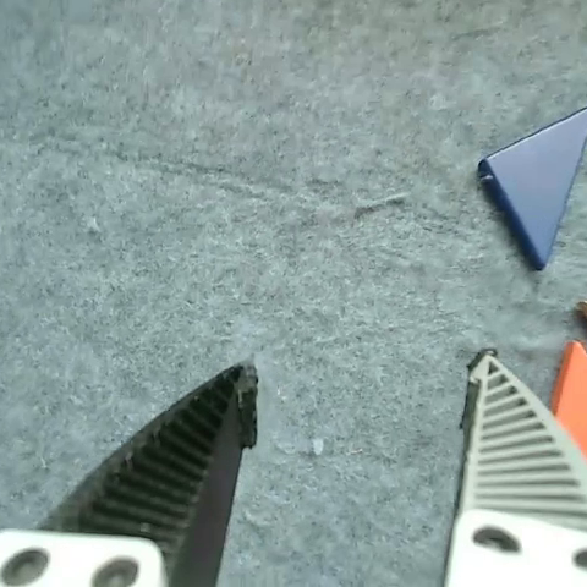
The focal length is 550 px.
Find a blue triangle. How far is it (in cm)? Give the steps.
Location: (527, 176)
Opposite edges: (483, 160), (570, 188)
Apparent span = sqrt((570 - 483)**2 + (188 - 160)**2) = 91 px
Physical span ~ 3.3 cm
Depth = focal length * physical span / apparent span = 550 * 3.3 / 91 = 19.9 cm
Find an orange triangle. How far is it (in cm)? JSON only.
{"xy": [585, 406], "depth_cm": 19.5}
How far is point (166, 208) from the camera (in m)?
0.23
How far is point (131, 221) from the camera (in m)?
0.23
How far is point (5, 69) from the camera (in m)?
0.25
